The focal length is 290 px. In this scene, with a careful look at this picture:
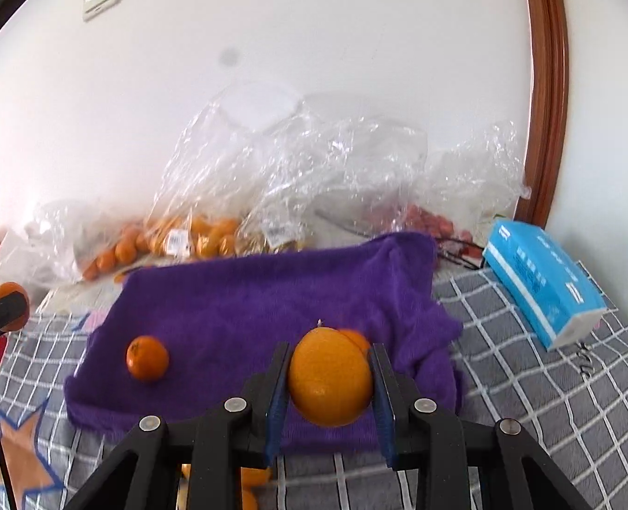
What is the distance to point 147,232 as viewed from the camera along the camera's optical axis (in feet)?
1.36

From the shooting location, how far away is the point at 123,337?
259 mm

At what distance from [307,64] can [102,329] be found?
0.45m

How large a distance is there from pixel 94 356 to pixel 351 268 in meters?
0.30

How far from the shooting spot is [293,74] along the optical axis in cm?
37.8

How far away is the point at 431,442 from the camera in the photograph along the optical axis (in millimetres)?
57

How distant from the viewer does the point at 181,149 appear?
14.14 inches

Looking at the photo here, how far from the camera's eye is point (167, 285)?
1.050 ft

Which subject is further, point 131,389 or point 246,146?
point 246,146

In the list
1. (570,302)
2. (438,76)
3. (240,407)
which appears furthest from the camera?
(438,76)

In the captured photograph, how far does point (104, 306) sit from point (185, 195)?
20.5 cm

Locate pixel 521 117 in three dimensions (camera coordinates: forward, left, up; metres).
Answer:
(0.397, -0.388, 0.276)

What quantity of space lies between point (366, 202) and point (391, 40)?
283 mm

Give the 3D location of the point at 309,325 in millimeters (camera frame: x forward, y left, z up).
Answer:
(274, 4, -69)

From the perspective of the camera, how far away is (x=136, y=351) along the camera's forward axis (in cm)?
21.3

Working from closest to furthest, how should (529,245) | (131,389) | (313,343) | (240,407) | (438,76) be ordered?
(240,407) < (313,343) < (131,389) < (529,245) < (438,76)

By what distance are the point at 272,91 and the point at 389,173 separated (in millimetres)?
238

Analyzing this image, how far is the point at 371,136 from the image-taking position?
0.27 meters

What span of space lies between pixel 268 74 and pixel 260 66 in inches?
0.77

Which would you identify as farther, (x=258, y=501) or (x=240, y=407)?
(x=258, y=501)

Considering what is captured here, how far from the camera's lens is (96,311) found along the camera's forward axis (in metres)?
0.32

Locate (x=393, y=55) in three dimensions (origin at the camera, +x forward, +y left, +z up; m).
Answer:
(0.360, -0.117, 0.318)

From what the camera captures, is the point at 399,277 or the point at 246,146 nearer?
the point at 399,277
